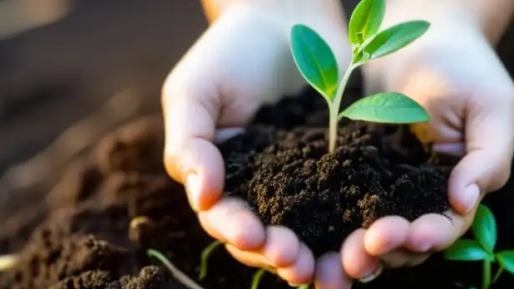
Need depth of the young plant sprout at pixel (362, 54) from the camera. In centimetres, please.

56.0 cm.

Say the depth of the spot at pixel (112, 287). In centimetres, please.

56.6 cm.

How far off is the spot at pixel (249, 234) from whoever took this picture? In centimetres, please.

53.1 cm.

